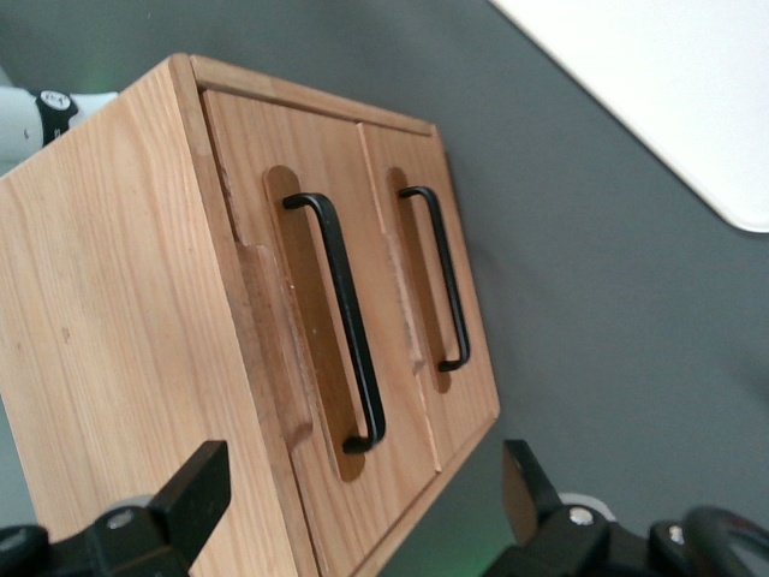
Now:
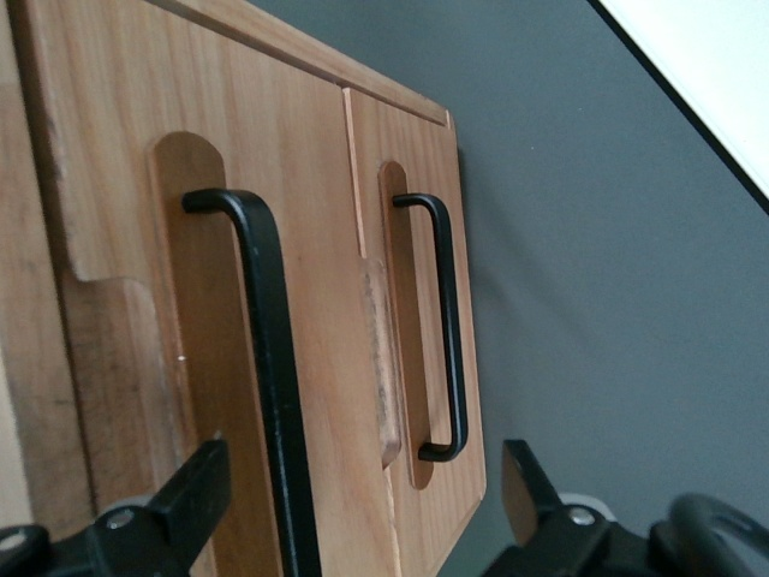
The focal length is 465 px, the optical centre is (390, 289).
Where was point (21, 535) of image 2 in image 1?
on the gripper
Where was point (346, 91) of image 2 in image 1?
[359, 125]
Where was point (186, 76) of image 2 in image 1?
[274, 135]
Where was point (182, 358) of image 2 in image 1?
[292, 287]
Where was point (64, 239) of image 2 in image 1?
[236, 226]
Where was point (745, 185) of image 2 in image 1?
[652, 150]
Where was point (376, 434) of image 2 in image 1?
[406, 352]
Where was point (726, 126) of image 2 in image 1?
[632, 110]
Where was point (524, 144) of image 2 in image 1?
[493, 141]
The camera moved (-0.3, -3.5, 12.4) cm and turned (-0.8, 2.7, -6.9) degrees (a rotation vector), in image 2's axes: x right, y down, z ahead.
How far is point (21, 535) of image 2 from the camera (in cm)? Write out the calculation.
Match in image 1: it moves with the camera, so can't triangulate
Depth ≈ 9.2 cm
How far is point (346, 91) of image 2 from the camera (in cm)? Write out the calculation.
Match in image 1: (359, 125)
Lens distortion: small
Without the rotation = (359, 125) rotated by (0.8, -2.7, 6.9) degrees = (357, 113)
Parallax in y = 113 - 91 = 22 px
Pixels from centre = 113 - 289 = -176 px
Depth = (focal length * move down - pixels from centre * move ahead) / parallax = (465 * (-3.5) - (-176) * 12.4) / 22 = (-1627.5 - (-2182.4)) / 22 = 554.9 / 22 = 25.2 cm
